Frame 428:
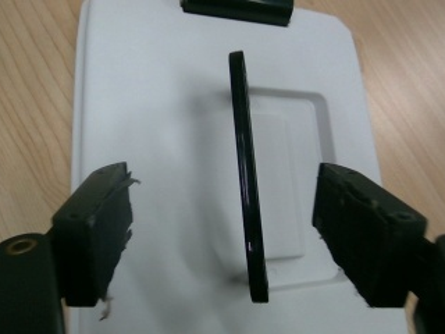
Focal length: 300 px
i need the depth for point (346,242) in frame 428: 86 millimetres
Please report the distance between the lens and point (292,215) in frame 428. 171 millimetres
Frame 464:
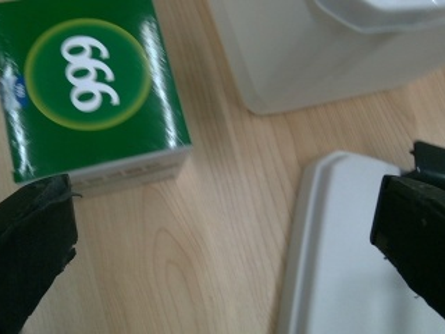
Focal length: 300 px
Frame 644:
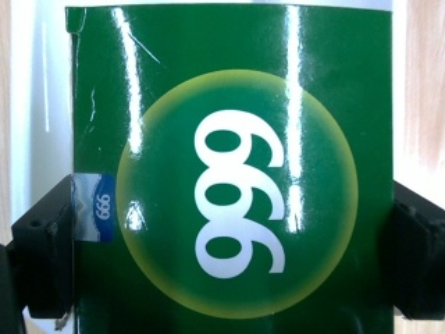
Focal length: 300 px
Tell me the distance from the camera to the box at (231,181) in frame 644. 71 millimetres
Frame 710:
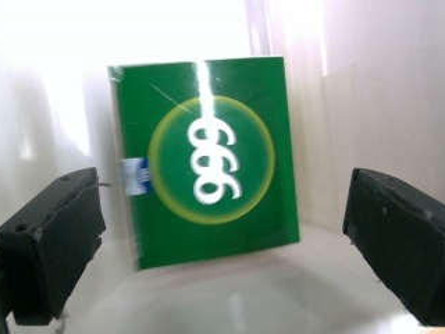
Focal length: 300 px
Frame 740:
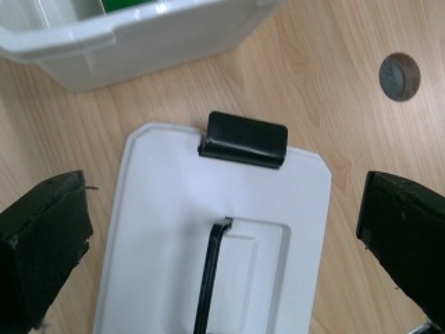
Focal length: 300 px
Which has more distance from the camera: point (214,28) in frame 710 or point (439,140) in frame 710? Point (439,140) in frame 710
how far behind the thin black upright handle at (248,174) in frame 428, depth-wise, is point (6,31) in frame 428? 35 millimetres
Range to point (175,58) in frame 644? 69 millimetres
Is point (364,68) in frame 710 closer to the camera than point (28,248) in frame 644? No
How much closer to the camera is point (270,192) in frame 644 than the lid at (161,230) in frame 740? 156 millimetres
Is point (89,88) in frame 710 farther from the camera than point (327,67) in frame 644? Yes
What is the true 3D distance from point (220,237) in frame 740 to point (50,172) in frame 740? 143 millimetres
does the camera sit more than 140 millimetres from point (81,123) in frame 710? Yes
